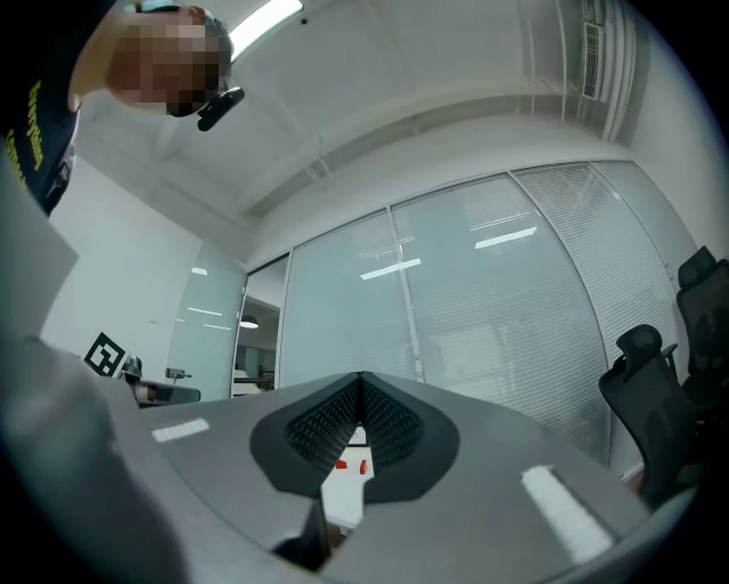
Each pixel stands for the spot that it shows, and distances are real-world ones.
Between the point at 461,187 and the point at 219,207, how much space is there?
10.001 ft

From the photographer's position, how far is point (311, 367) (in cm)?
113.0

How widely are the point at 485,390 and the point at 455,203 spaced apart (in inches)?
48.90

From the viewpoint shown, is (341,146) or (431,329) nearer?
(431,329)

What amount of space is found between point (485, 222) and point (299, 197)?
228.7cm

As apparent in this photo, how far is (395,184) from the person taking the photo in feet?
4.813

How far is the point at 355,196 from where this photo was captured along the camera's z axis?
163.5 centimetres

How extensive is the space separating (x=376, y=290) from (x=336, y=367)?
579mm

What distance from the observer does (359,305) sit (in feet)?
3.801

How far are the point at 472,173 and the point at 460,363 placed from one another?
4.856 ft

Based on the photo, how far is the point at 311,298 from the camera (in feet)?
4.472

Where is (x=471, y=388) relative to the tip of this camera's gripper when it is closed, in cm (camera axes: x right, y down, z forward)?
(54.1, 44.2, 60.1)

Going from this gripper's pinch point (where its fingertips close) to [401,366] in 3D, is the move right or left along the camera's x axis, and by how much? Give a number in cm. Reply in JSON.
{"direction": "right", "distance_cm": 21.6}

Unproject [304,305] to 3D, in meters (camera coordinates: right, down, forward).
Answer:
(-0.491, 0.128, 1.366)

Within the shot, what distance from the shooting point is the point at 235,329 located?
1740 millimetres

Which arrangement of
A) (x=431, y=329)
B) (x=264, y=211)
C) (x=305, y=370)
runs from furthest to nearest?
1. (x=264, y=211)
2. (x=305, y=370)
3. (x=431, y=329)

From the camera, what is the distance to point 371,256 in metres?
1.269

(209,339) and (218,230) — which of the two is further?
(218,230)

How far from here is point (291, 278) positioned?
5.144 feet

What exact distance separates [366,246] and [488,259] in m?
0.863

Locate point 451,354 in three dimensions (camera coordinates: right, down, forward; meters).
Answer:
(0.458, 0.339, 0.812)

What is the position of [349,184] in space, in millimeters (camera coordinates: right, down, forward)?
(-174, -1207, 1780)

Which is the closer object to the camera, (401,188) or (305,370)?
(305,370)

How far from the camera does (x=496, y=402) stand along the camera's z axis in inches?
24.71

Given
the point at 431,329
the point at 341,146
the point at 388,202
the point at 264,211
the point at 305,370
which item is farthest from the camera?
the point at 264,211

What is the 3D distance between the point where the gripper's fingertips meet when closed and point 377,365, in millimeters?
943

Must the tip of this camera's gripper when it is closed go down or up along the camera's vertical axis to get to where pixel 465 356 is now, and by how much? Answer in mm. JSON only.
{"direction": "down", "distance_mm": 292}
